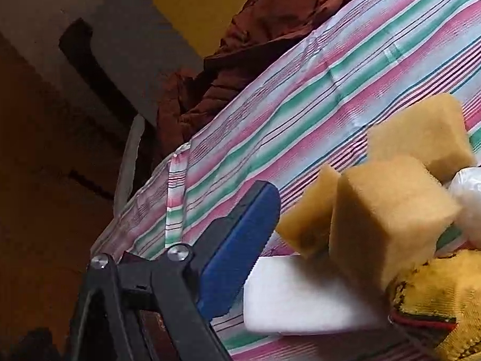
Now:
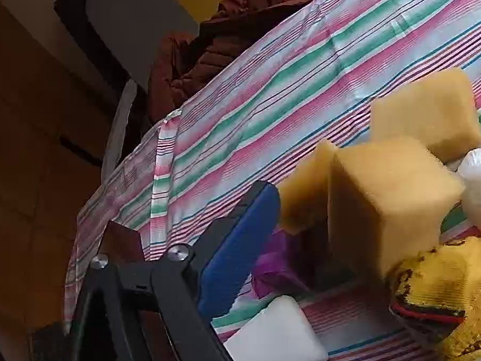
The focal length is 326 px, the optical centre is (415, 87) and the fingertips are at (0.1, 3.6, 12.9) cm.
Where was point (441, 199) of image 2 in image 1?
[441, 214]
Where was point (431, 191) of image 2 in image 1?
[432, 207]
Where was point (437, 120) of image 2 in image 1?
[429, 143]
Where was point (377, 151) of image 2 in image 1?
[381, 171]
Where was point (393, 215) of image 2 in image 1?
[398, 230]
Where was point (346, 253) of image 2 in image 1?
[350, 270]
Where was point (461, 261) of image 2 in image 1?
[452, 271]
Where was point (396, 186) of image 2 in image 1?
[400, 203]
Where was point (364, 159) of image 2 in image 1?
[370, 179]
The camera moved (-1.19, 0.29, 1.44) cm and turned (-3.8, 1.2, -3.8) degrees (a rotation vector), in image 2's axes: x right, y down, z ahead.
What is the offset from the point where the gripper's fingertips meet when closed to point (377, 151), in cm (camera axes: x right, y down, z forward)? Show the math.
In image 1: (381, 171)
Lens distortion: too large to triangulate
Depth ≈ 14.7 cm
Right of the camera = (x − centre x) × depth / focal length = (377 − 415) × 14.7 / 326 = -1.7 cm
Down from the camera = (y − centre y) × depth / focal length = (151 − 87) × 14.7 / 326 = 2.9 cm
From the fingertips = (right, down, depth) − fingertips = (-1.7, 2.9, 14.7) − (0.1, 3.6, 12.9) = (-1.8, -0.7, 1.8) cm
Between the fingers? no
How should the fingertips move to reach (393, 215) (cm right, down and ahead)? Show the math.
In image 1: (398, 230)
Lens distortion: too large to triangulate
Depth ≈ 12.7 cm
Right of the camera ≈ -0.9 cm
Down from the camera ≈ 5.2 cm
From the fingertips = (right, down, depth) − fingertips = (-0.9, 5.2, 12.7) − (0.1, 3.6, 12.9) = (-1.0, 1.6, -0.2) cm
Between the fingers? maybe
